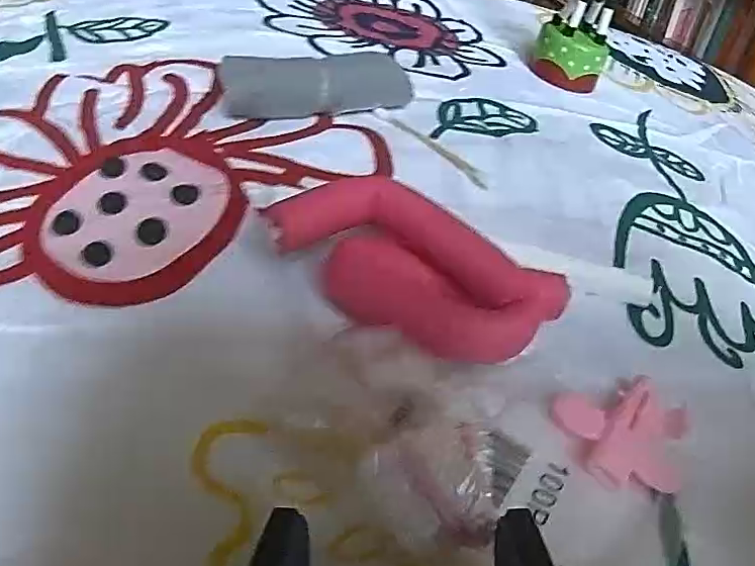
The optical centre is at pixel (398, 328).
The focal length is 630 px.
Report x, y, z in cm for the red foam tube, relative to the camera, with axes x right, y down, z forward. [0.7, -2.3, 17.1]
